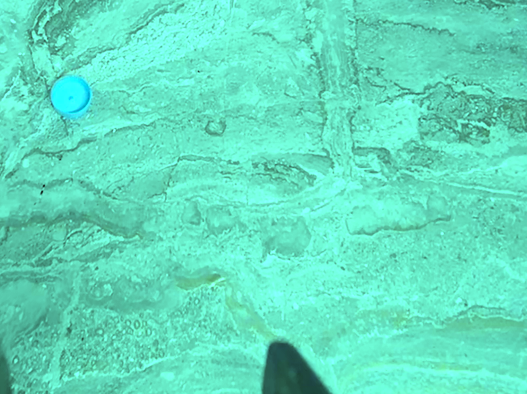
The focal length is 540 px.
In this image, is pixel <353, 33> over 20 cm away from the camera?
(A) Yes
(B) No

(A) Yes

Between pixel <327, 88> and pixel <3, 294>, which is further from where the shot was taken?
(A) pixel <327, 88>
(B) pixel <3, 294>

(A) pixel <327, 88>

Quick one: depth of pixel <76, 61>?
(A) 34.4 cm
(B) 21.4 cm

(A) 34.4 cm

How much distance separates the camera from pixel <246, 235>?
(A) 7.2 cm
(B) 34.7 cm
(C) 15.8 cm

(B) 34.7 cm

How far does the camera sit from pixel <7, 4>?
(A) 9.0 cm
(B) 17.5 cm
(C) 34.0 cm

(C) 34.0 cm

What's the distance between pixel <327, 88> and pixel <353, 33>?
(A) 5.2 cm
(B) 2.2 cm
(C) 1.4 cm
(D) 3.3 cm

(A) 5.2 cm

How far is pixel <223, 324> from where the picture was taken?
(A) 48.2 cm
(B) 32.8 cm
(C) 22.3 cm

(B) 32.8 cm

